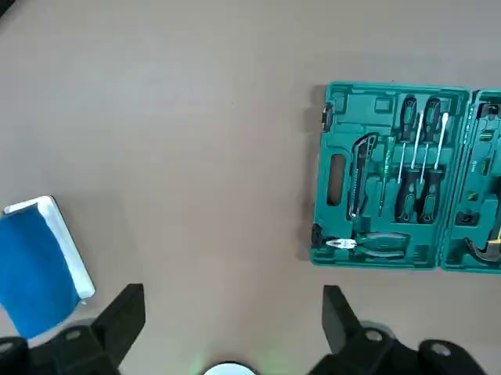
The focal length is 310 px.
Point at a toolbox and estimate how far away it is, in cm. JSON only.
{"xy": [409, 181], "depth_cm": 57.1}
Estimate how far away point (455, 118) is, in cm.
54.4
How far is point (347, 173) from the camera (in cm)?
57.3
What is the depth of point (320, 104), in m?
0.57
